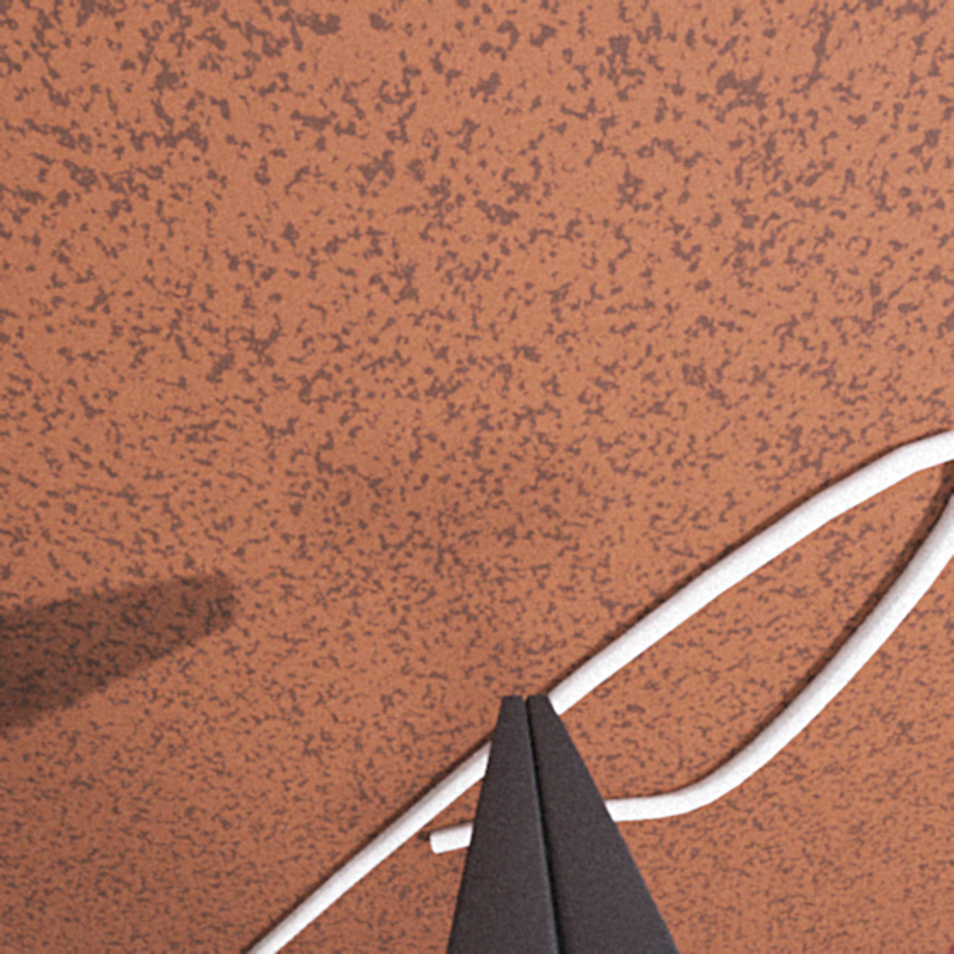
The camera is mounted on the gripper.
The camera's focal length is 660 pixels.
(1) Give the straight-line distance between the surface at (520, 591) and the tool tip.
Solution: ~7.5 cm.
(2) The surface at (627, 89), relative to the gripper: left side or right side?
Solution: Right.
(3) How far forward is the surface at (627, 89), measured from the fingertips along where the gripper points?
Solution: ~6.5 cm.
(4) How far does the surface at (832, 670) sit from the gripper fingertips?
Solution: ~13.5 cm.
